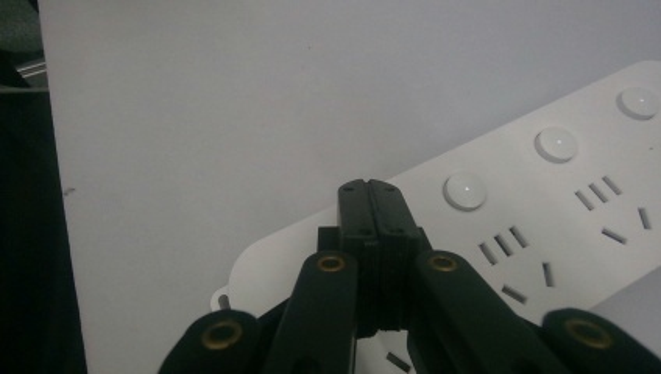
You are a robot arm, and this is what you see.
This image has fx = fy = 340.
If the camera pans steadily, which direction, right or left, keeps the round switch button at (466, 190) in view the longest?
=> Right.
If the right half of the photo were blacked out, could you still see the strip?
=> No.
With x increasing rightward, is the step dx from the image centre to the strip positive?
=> Yes.
